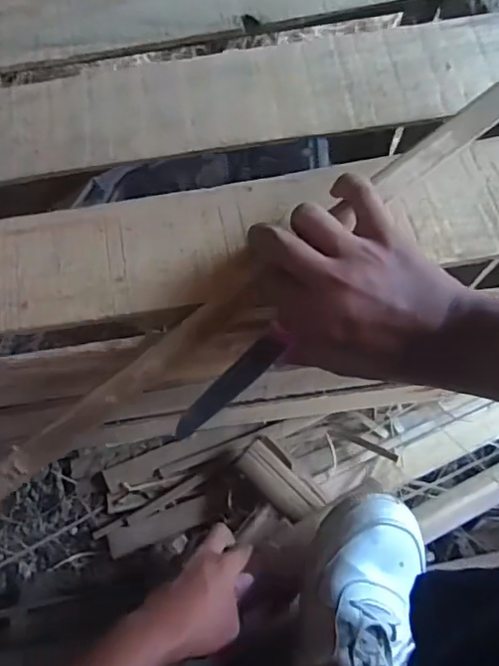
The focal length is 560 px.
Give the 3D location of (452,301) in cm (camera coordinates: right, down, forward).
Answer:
(11.2, -1.9, 33.0)

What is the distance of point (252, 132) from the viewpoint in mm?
421

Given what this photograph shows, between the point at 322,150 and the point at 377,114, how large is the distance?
237mm

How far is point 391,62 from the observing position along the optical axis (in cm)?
44.7

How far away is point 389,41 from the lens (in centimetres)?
45.5

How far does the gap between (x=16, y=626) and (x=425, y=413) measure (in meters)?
0.539

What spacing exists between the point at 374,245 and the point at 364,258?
12mm

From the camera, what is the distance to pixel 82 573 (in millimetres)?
662

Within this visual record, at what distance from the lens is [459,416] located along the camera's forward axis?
0.718 meters

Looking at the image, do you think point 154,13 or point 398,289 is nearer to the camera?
point 398,289

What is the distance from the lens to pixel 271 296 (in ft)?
1.145

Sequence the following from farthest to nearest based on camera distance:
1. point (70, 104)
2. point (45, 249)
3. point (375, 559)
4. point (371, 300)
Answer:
1. point (375, 559)
2. point (70, 104)
3. point (45, 249)
4. point (371, 300)

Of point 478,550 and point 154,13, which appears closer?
point 154,13

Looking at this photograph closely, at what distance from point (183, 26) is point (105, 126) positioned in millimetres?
120

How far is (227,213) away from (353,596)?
13.35 inches

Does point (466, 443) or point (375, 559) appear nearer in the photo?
point (375, 559)

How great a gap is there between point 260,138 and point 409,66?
0.133 metres

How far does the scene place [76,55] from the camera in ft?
1.472

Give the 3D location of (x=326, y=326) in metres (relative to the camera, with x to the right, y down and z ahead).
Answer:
(0.043, -0.005, 0.333)

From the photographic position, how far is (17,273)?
1.229ft

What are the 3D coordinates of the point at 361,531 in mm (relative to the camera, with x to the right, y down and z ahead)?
(95, 174, 521)

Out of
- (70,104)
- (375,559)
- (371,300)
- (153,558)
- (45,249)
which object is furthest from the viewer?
(153,558)

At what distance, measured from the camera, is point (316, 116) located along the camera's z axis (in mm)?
423
